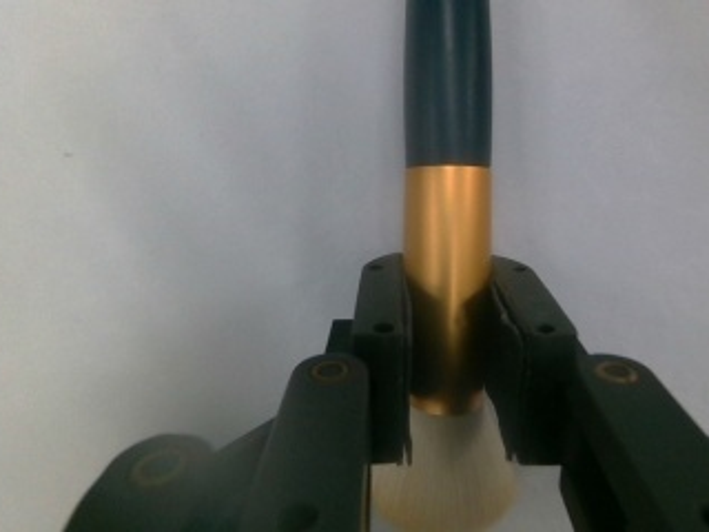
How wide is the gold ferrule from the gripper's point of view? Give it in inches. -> 0.5
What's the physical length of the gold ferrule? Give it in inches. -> 1.6
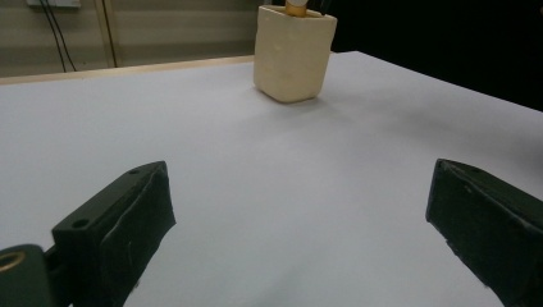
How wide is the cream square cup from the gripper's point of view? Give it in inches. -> 3.7
